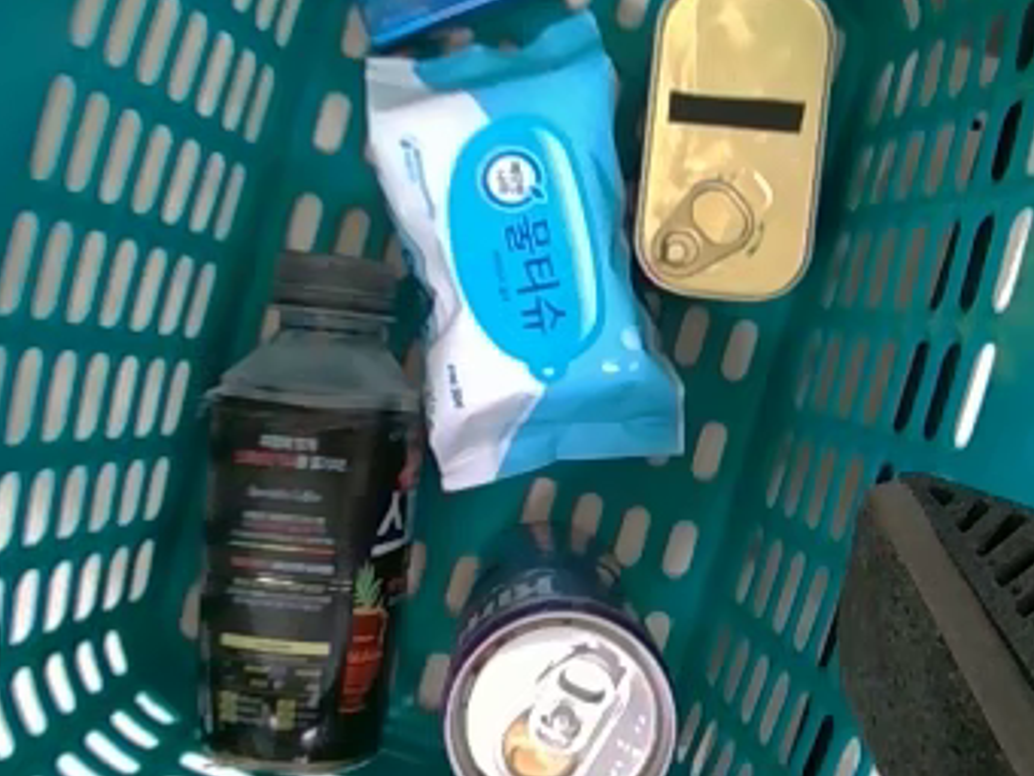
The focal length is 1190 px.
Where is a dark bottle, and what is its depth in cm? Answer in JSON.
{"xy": [311, 421], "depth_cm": 36.0}
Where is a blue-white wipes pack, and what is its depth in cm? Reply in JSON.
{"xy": [494, 162], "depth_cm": 36.8}
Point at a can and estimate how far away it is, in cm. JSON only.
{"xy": [555, 698], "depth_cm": 27.7}
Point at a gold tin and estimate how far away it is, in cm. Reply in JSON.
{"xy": [746, 44], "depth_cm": 36.9}
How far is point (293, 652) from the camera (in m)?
0.363
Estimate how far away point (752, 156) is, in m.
0.373
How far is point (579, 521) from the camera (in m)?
0.429
